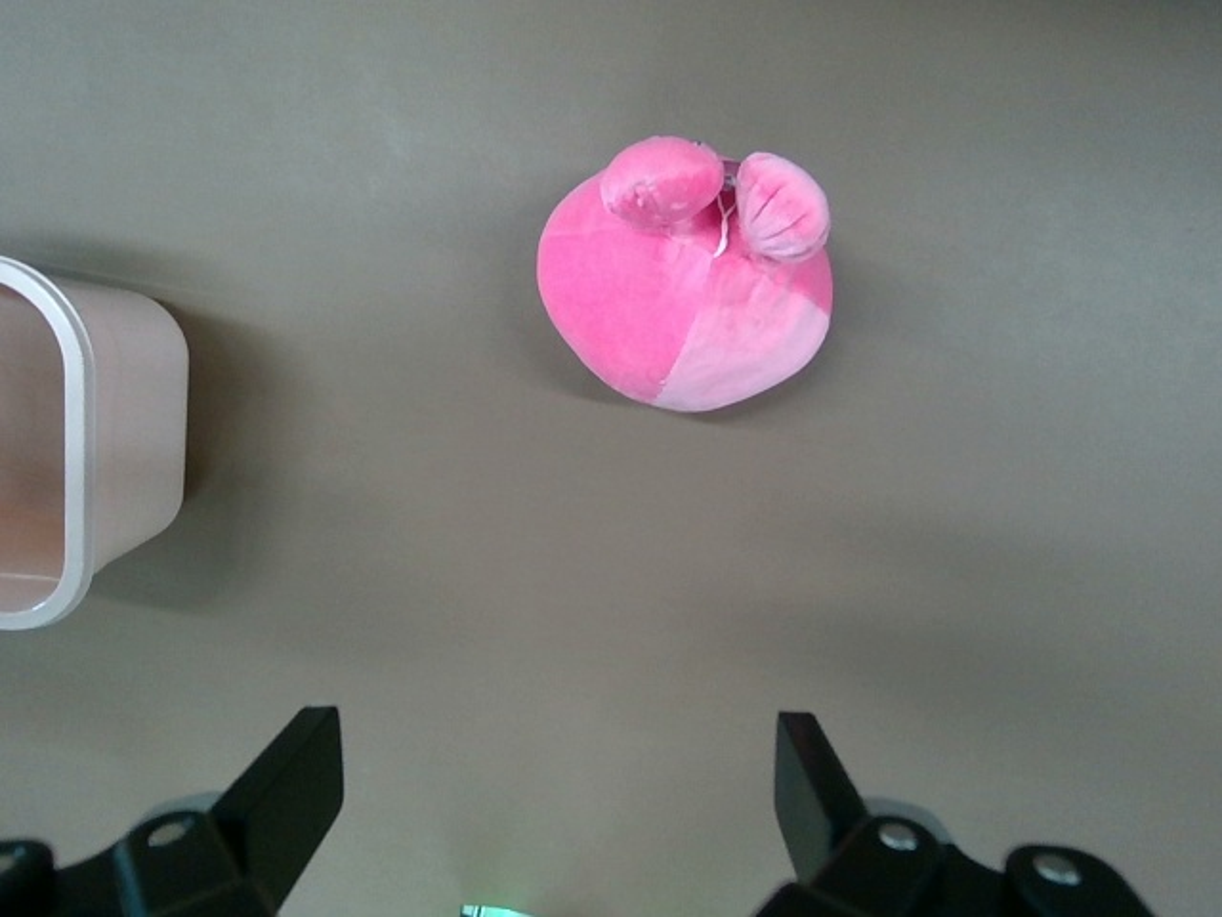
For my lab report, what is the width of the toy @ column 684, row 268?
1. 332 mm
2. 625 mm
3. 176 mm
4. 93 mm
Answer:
3
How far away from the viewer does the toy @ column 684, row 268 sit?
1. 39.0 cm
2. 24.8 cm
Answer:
1
